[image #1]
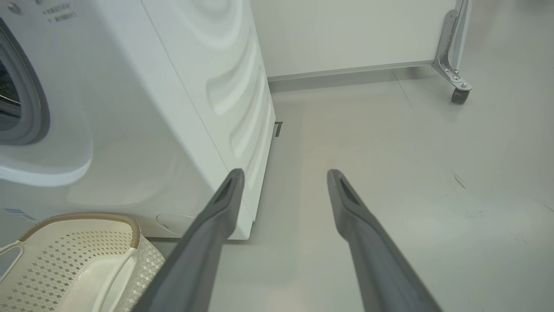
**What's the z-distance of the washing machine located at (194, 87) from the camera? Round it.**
27 centimetres

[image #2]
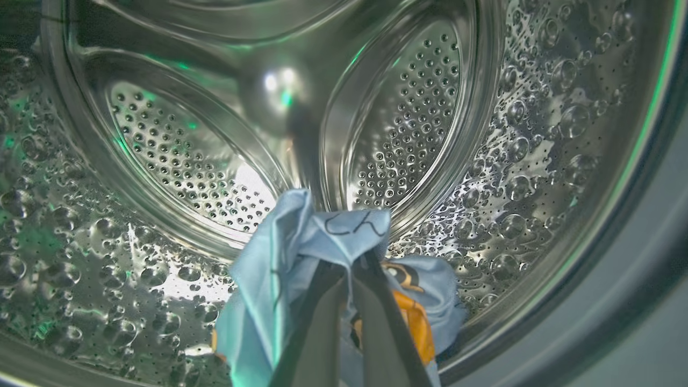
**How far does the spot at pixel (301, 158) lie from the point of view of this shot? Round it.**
31 centimetres

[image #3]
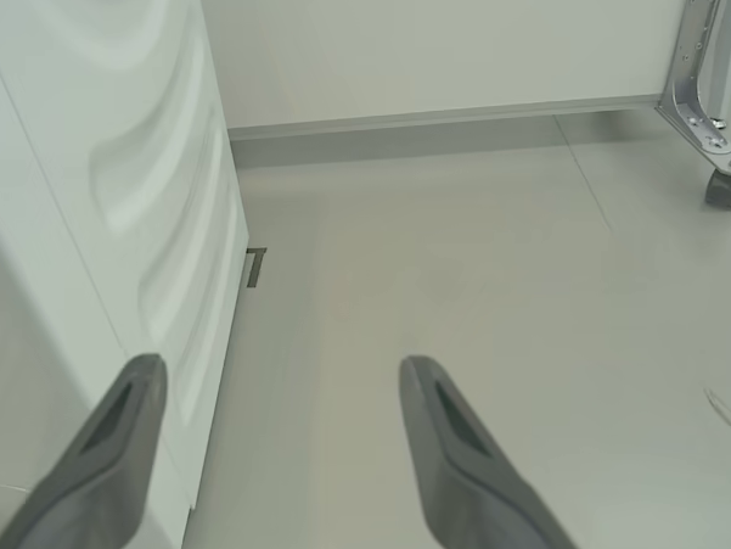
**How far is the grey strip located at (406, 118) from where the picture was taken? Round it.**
96 centimetres

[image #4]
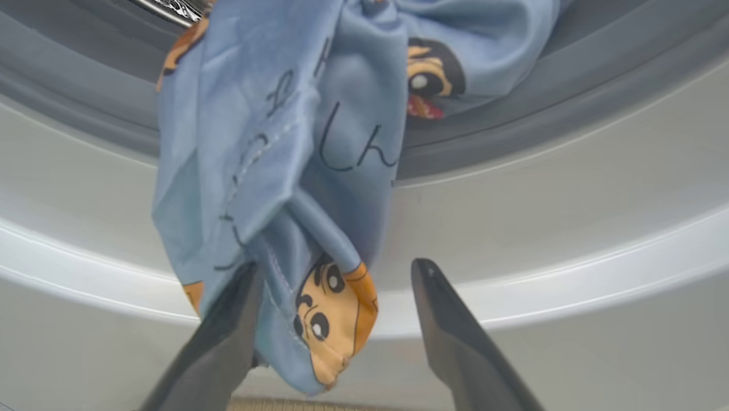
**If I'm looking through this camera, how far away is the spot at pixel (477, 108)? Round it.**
13 centimetres

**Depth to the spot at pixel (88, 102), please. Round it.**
13 centimetres

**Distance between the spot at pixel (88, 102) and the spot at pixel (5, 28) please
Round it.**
3 centimetres

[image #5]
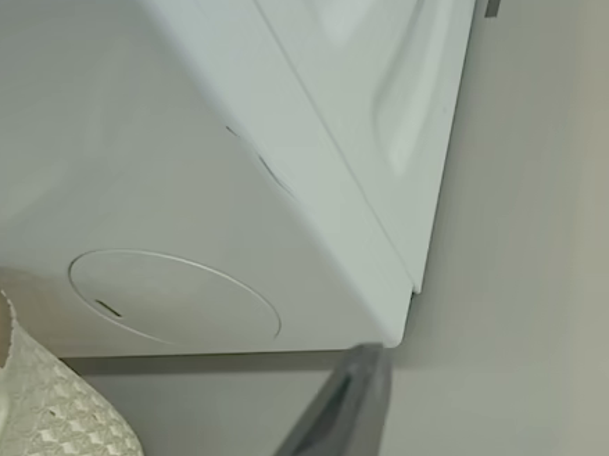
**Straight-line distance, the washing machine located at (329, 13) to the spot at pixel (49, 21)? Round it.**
14 centimetres

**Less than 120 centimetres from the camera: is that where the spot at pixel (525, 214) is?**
Yes

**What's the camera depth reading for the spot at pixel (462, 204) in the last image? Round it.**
53 centimetres

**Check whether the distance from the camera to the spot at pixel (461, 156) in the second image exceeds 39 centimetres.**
No

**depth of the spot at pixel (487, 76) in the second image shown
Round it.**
25 centimetres

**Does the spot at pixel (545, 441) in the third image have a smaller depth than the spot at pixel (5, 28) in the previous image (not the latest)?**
No

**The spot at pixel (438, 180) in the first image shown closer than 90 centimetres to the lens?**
Yes

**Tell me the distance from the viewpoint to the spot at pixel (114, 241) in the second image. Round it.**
24 centimetres

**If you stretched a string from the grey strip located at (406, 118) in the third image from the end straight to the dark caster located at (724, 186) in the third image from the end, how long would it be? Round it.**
42 centimetres

